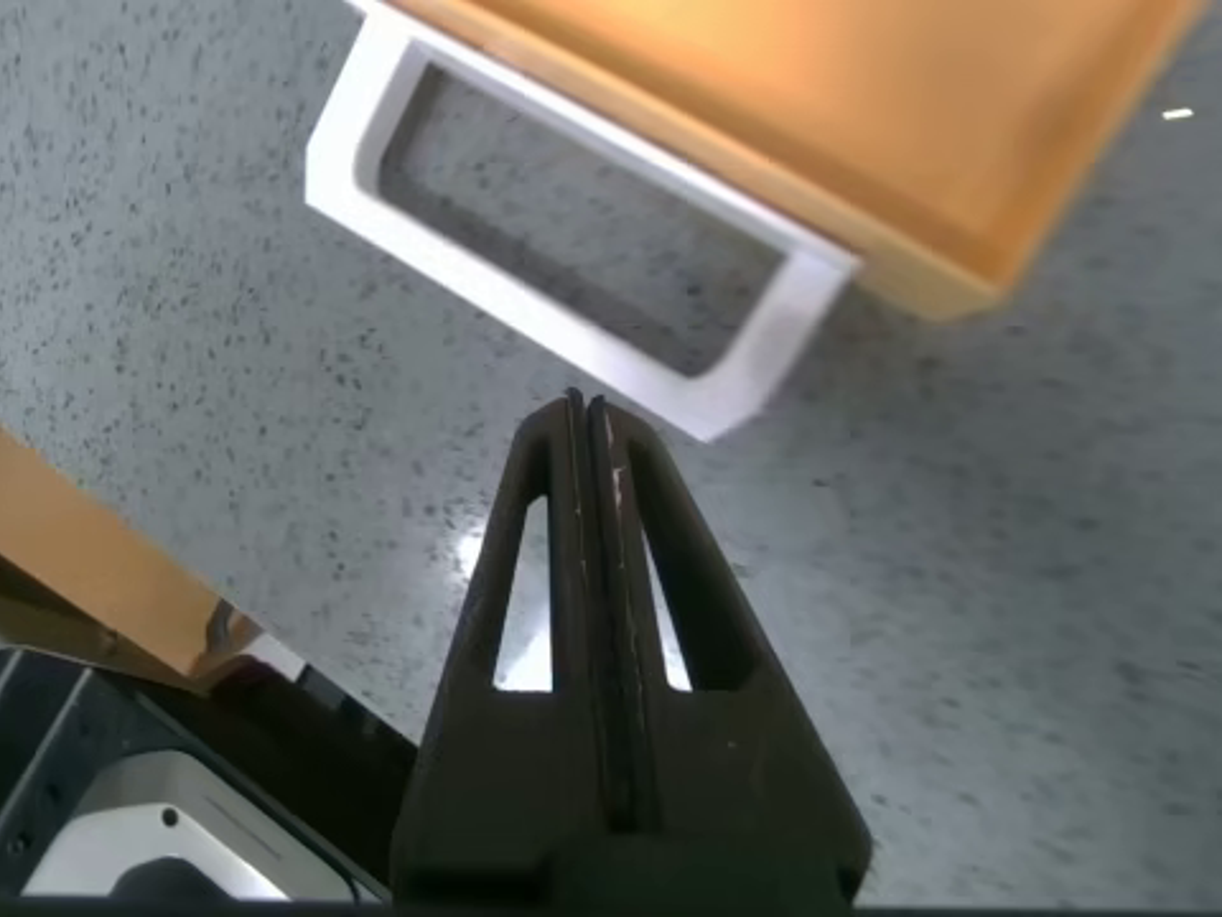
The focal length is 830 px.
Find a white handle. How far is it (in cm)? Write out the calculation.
Location: (709, 403)
Opposite edges: (333, 99), (795, 358)
Size in pixels = √((795 − 333)² + (358 − 99)²) = 530 px
Real size ≈ 14.4 cm
Distance from the camera = focal length × real size ÷ size in pixels = 830 × 14.4 ÷ 530 = 22.6 cm
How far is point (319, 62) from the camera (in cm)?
26.7
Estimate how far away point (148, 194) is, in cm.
28.5
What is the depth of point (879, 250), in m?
0.187
